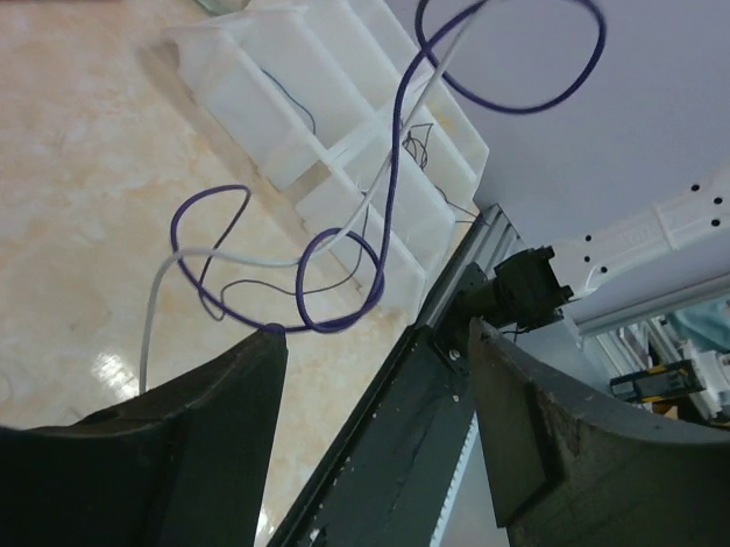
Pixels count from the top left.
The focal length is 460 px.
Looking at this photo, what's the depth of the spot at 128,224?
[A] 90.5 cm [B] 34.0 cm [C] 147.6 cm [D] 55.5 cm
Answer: [B]
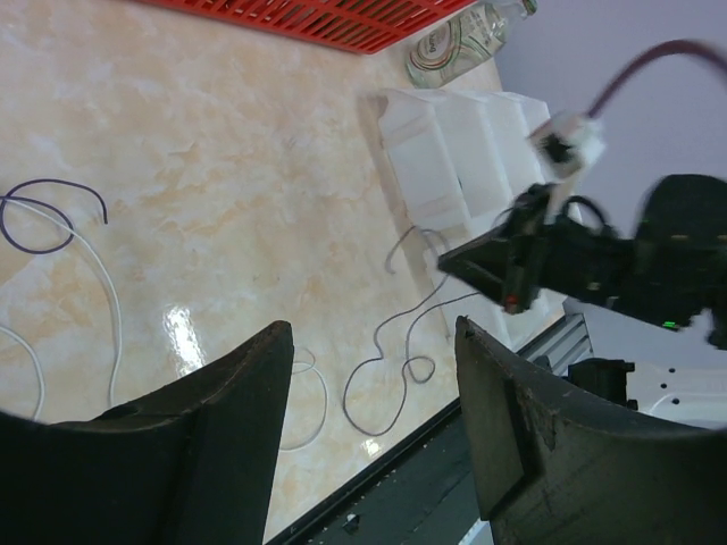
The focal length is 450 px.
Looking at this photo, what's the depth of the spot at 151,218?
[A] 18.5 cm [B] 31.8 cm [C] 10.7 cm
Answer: [B]
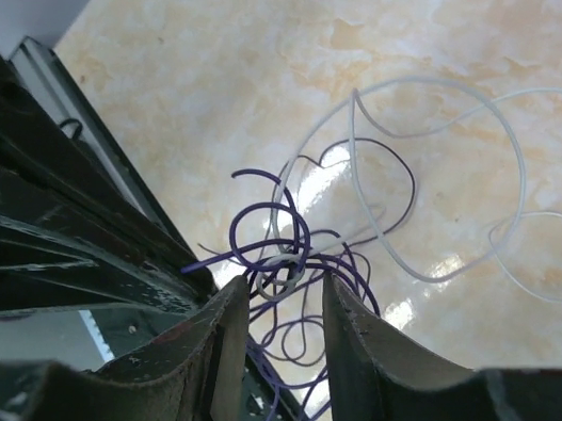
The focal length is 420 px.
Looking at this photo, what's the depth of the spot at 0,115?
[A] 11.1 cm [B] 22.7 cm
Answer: [A]
